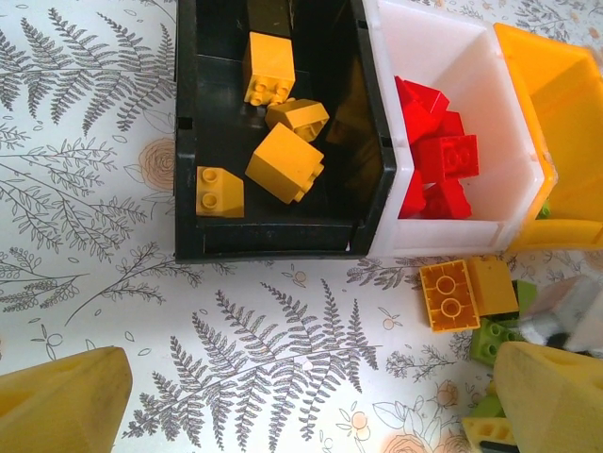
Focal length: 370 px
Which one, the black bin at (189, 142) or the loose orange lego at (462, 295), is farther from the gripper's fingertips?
the loose orange lego

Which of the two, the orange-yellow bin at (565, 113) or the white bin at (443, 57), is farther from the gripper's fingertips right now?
the orange-yellow bin

